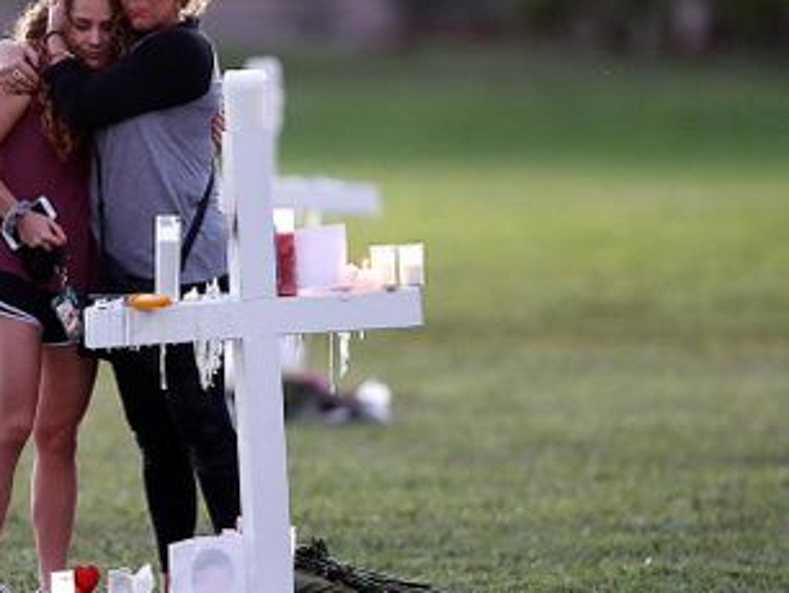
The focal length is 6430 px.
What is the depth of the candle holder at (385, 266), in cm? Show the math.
Endpoints: (383, 244), (383, 286)
Physical size ≈ 10.9 cm
Size in the image = 286 − 244 = 42 px
Distance from the camera = focal length × physical size ÷ size in the image = 6430 × 10.9 ÷ 42 = 1668.7 cm
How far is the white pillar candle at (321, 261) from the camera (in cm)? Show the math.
Endpoints: (320, 225), (320, 290)
Physical size ≈ 16.9 cm
Size in the image = 290 − 225 = 65 px
Distance from the camera = focal length × physical size ÷ size in the image = 6430 × 16.9 ÷ 65 = 1671.8 cm
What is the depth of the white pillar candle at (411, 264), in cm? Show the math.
Endpoints: (411, 243), (412, 286)
Physical size ≈ 11.1 cm
Size in the image = √((412 − 411)² + (286 − 243)²) = 43 px
Distance from the camera = focal length × physical size ÷ size in the image = 6430 × 11.1 ÷ 43 = 1659.8 cm
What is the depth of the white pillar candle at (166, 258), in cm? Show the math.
Endpoints: (173, 214), (171, 302)
Physical size ≈ 22.2 cm
Size in the image = √((173 − 171)² + (302 − 214)²) = 88 px
Distance from the camera = focal length × physical size ÷ size in the image = 6430 × 22.2 ÷ 88 = 1622.1 cm
